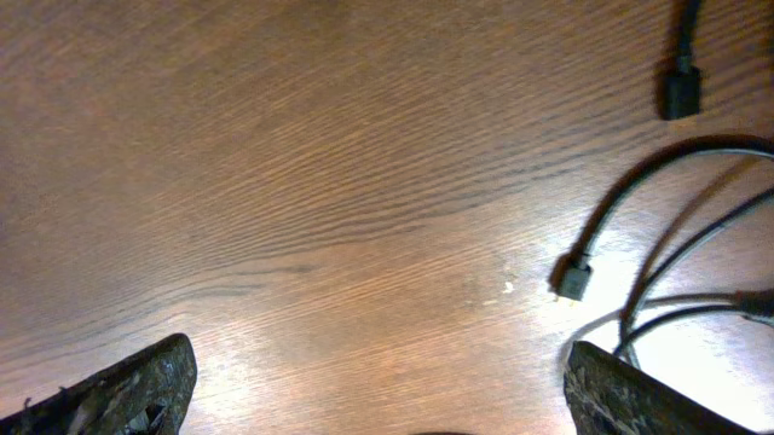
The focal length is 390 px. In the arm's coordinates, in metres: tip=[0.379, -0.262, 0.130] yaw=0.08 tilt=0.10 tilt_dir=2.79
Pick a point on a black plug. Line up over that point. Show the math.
Black plug: at (681, 97)
Going straight down, the gripper lands at: (406, 186)
Offset right in the image ≈ 0.127 m
Offset up in the image ≈ 0.051 m
Image right, in the arm's axes = (cos(yaw), sin(yaw)) = (cos(0.08), sin(0.08)) = (0.997, 0.080)
Image up, in the arm's axes = (-sin(yaw), cos(yaw)) = (-0.080, 0.997)
Move = offset right × image right + offset up × image up = 0.127 × (0.997, 0.080) + 0.051 × (-0.080, 0.997) = (0.123, 0.061) m
New position = tip + move = (0.379, -0.262) + (0.123, 0.061) = (0.502, -0.201) m
Length of the move = √(0.123² + 0.061²) = 0.137 m
Lined up already (within 0.02 m)? 0.137 ≥ 0.02, so no
